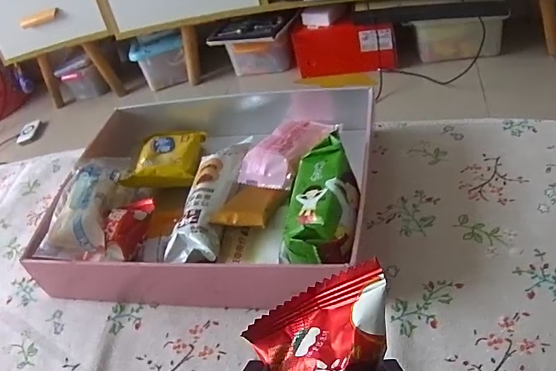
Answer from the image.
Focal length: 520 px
- Which horizontal direction does the cloth at (533, 268) take toward the red box at (344, 45) in this image, right or left?
= left
- How do I get the cloth at (533, 268) to the location of the pink box at (183, 281)? Answer in camera directions: left/right, up/down, forward/back. I need it in inches. Roughly is fine. Count right and down and forward as positive.
= -9, 0, 0
- Should the cloth at (533, 268) go down or up in the frame in order to reach the red box at (344, 45)?
= up
- To get the red box at (344, 45) over to the pink box at (183, 281), would it have to move closer to the camera or farther from the camera?
= closer
